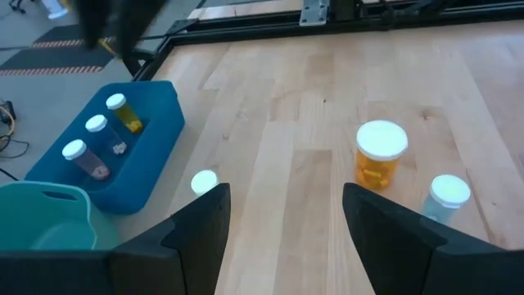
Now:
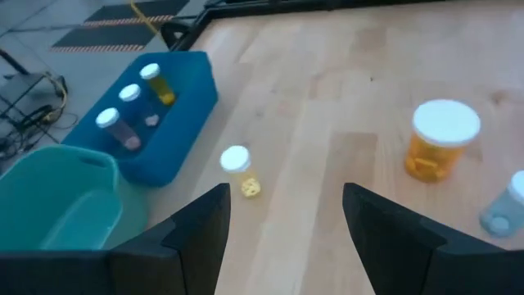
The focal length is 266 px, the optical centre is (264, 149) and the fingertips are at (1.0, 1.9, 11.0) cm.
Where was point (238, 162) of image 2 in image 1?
[208, 185]
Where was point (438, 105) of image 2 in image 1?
[375, 125]
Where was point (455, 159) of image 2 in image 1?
[394, 169]
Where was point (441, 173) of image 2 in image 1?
[384, 181]
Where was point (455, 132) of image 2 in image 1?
[389, 147]
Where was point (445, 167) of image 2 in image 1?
[387, 176]
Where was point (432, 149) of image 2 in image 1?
[375, 162]
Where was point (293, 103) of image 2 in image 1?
[256, 126]
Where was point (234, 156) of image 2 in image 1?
[204, 180]
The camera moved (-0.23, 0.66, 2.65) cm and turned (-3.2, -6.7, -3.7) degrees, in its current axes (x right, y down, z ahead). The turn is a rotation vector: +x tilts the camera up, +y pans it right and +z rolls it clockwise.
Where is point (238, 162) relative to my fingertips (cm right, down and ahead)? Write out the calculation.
Same point in image 1: (208, 185)
Lens distortion: small
With the camera's turn undone = (208, 185) rotated by (3.2, 6.7, 3.7) degrees = (238, 167)
Parallax in y = 167 - 162 = 5 px, too small to triangulate
Estimated depth ≈ 23.4 cm
Right of the camera = (x - centre x) * depth / focal length = (238 - 264) * 23.4 / 266 = -2.3 cm
Down from the camera = (y - centre y) * depth / focal length = (162 - 149) * 23.4 / 266 = 1.1 cm
From the fingertips = (right, down, depth) - fingertips = (-2.3, 1.1, 23.4) - (1.0, 1.9, 11.0) = (-3.3, -0.8, 12.4) cm
Between the fingers? no
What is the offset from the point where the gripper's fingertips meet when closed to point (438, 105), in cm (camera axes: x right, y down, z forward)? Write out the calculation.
Same point in image 1: (375, 125)
Lens distortion: small
With the camera's turn undone = (375, 125) rotated by (3.2, 6.7, 3.7) degrees = (416, 117)
Parallax in x = 416 - 438 = -22 px
Pixels from centre = 416 - 264 = 152 px
Depth = (focal length * move right - pixels from centre * move ahead) / parallax = (266 * (-0.23) - 152 * 2.65) / (-22) = (-61.18 - 402.8) / (-22) = -463.98 / (-22) = 21.1 cm
Right of the camera ≈ 14.0 cm
Down from the camera ≈ -3.6 cm
From the fingertips = (right, down, depth) - fingertips = (14.0, -3.6, 21.1) - (1.0, 1.9, 11.0) = (13.0, -5.5, 10.1) cm
Between the fingers? no
